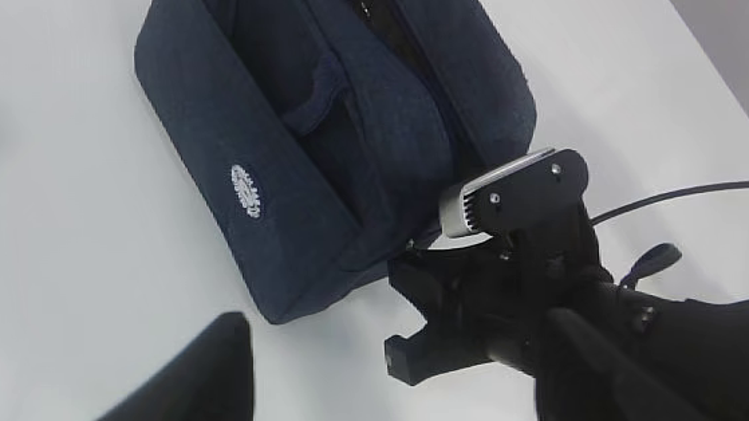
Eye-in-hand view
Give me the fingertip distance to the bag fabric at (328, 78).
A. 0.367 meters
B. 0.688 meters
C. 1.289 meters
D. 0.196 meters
D
